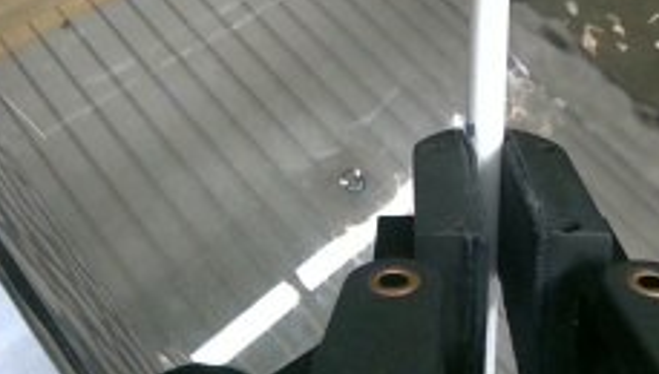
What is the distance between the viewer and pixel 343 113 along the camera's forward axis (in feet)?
0.689

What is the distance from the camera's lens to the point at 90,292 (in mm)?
190

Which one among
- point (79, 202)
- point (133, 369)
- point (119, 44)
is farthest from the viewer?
point (119, 44)

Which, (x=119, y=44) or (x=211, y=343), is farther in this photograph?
(x=119, y=44)

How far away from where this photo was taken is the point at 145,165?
20.7 cm

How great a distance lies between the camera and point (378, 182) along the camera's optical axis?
200 millimetres

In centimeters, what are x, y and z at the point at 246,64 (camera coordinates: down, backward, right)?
(-4.2, -21.9, -2.8)

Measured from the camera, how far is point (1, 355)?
0.186m

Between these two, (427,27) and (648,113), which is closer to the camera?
(648,113)

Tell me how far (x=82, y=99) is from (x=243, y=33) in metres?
0.056

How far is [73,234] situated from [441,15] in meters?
0.141

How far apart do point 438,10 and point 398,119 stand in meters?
0.049

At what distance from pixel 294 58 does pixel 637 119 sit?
12.0 centimetres

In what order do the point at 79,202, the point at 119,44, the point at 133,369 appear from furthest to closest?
the point at 119,44, the point at 79,202, the point at 133,369

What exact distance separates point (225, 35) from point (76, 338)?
0.136m

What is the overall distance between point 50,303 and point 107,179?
9.4 cm

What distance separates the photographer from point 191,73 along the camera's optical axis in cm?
21.9

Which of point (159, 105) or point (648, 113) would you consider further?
point (159, 105)

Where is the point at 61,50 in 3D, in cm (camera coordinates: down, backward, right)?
(-4.7, -22.5, -8.9)

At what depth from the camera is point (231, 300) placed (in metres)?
0.189

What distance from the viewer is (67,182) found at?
0.206 meters

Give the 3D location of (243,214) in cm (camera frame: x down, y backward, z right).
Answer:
(0.8, -19.9, -2.5)

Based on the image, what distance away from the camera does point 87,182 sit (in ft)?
0.674
